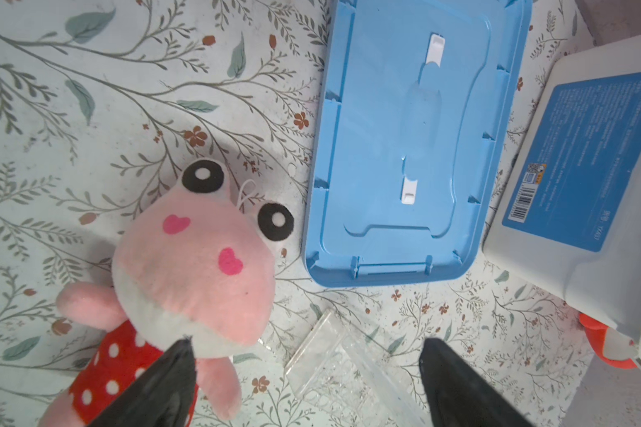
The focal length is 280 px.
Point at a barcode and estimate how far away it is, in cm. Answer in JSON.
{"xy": [527, 192], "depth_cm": 34.4}
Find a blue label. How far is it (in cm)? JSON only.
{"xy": [598, 116], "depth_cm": 30.1}
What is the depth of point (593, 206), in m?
0.280
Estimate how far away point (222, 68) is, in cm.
21.8
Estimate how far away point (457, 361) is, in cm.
8.0
